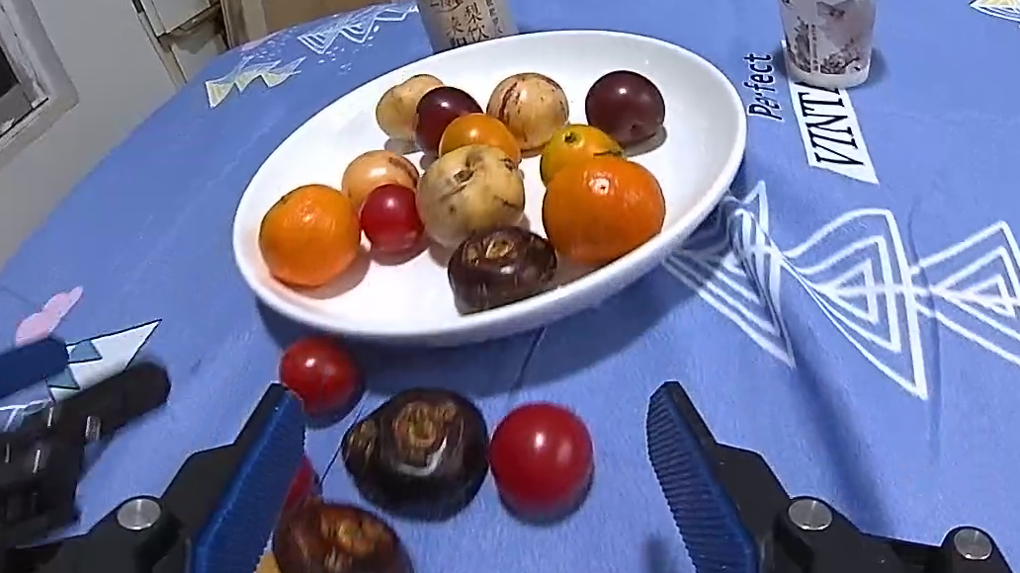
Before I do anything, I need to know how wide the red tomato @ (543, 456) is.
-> 3.0 centimetres
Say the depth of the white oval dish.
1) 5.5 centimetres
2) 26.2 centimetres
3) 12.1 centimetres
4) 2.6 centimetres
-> 2)
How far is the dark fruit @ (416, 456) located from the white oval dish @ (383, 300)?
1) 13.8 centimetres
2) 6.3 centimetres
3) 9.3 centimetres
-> 3)
